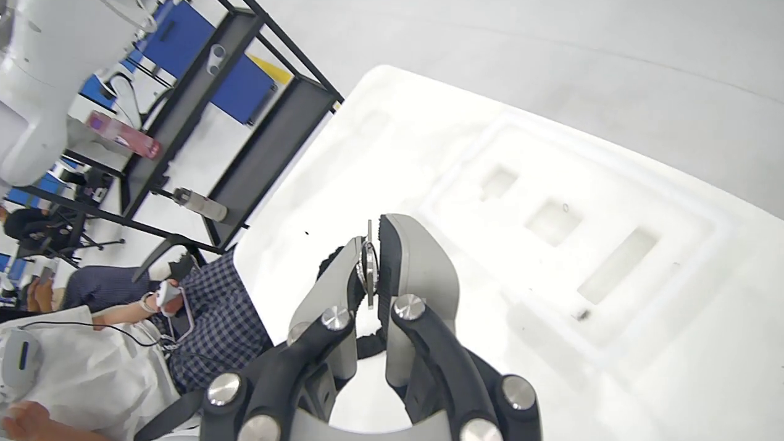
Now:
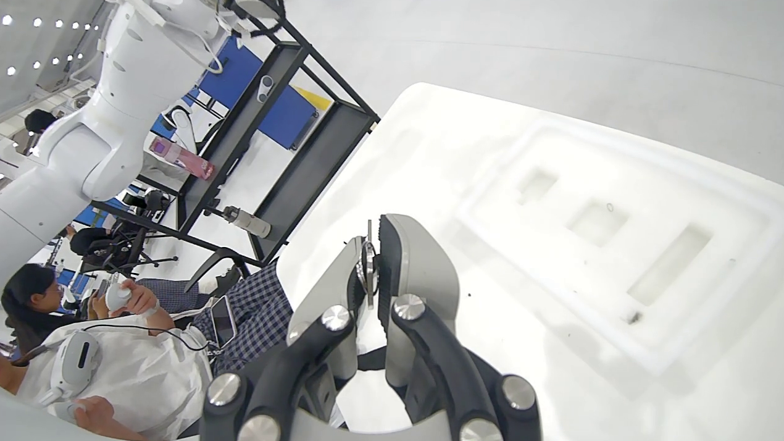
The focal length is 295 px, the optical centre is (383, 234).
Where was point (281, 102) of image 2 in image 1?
[235, 73]
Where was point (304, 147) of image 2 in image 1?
[261, 123]
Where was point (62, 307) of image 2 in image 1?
[0, 296]
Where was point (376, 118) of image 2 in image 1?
[339, 98]
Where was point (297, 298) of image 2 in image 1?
[260, 291]
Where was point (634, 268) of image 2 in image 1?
[586, 268]
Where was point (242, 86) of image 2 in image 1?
[191, 53]
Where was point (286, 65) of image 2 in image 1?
[240, 34]
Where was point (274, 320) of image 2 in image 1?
[233, 315]
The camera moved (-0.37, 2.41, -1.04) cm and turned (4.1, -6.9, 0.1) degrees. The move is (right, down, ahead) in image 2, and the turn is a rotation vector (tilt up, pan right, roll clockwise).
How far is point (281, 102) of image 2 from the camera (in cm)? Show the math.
Same point in image 1: (235, 73)
Lens distortion: small
With the camera's turn undone = (235, 73) rotated by (-4.1, 6.9, -0.1) degrees = (281, 107)
Disparity in y = 107 − 102 = 5 px, too small to triangulate
Depth ≈ 206.0 cm
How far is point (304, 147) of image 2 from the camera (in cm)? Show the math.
Same point in image 1: (261, 123)
Lens distortion: small
With the camera's turn undone = (261, 123) rotated by (-4.1, 6.9, -0.1) degrees = (303, 151)
Disparity in y = 151 − 147 = 4 px, too small to triangulate
Depth ≈ 140.2 cm
